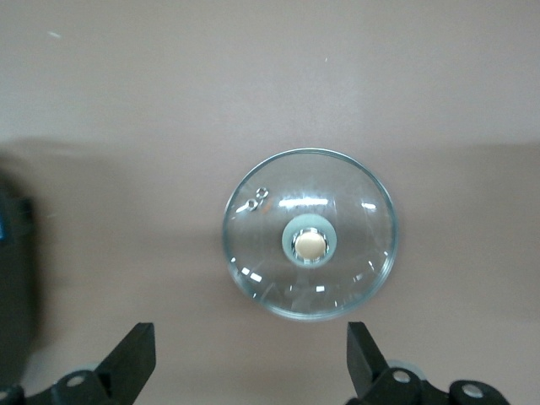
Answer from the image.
Is the lid at <309, 244> beyond where the jaws end up after a 0.1 m advance along their pointing direction? Return a boolean. -> true
left or right for the lid at <309, 244> -> right
